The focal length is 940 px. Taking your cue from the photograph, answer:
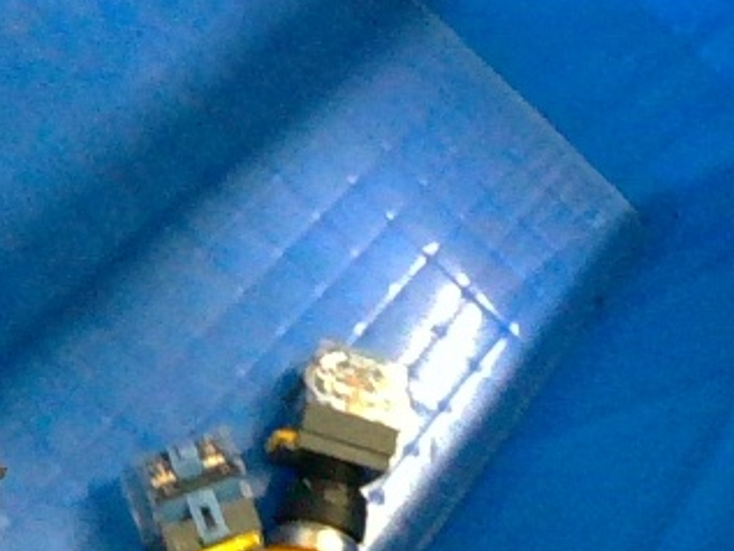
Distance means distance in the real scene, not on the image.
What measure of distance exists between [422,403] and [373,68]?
14.2cm

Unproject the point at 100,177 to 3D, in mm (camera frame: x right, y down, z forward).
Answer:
(-95, -35, 330)

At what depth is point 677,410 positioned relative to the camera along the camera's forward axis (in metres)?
0.256

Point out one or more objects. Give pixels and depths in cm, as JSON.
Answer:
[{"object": "big deep blue plastic crate", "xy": [730, 327], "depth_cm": 26.8}]

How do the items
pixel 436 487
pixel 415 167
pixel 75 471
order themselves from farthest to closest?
1. pixel 415 167
2. pixel 436 487
3. pixel 75 471

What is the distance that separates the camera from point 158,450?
0.304 meters

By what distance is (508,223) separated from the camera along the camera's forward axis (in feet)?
1.267

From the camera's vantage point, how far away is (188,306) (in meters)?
0.326

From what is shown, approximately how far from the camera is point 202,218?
340 millimetres

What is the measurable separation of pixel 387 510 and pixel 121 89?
18.1 centimetres

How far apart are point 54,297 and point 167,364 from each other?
44 millimetres

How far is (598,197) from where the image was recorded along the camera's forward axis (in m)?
0.406

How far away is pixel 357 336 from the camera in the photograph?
34.6cm

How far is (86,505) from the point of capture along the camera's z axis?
0.949ft

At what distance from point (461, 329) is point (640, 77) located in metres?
0.121

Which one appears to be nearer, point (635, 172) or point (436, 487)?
point (436, 487)

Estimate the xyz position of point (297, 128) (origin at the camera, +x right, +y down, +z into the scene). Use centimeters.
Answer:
(-2.7, -5.8, 36.8)

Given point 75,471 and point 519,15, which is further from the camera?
point 519,15
